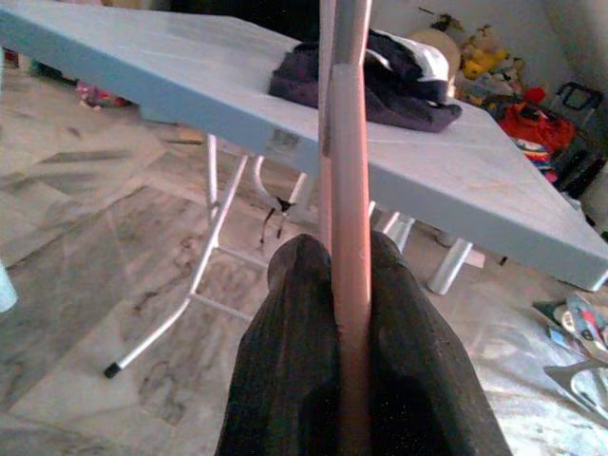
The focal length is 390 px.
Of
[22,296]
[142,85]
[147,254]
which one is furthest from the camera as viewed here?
[147,254]

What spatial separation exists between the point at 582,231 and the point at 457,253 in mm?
990

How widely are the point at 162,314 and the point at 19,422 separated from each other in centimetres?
34.6

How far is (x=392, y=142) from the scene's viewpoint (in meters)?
0.45

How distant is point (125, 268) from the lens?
1093mm

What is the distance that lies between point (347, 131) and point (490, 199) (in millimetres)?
371

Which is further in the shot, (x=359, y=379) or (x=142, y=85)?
(x=142, y=85)

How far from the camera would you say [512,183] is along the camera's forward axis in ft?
1.57

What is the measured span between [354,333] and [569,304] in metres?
1.61

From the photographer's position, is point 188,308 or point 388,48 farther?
point 188,308

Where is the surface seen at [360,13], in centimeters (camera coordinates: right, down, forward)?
(1.2, -4.4, 8.2)

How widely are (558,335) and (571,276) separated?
1.34m

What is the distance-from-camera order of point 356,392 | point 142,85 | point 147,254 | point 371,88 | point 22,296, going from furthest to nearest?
point 147,254 → point 22,296 → point 371,88 → point 142,85 → point 356,392

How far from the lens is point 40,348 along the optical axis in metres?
0.85

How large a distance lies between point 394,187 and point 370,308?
32.8 cm

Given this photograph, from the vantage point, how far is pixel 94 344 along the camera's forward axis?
2.921ft

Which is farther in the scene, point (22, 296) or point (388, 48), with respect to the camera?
point (22, 296)

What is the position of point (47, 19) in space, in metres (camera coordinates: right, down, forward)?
(-0.278, -0.220, 0.421)

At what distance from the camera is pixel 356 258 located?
6.8cm

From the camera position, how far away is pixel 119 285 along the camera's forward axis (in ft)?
3.40

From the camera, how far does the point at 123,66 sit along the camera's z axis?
0.39 meters

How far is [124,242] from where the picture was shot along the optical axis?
1174mm

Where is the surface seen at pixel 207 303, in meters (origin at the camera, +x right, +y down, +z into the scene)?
(-0.226, 0.191, 0.905)
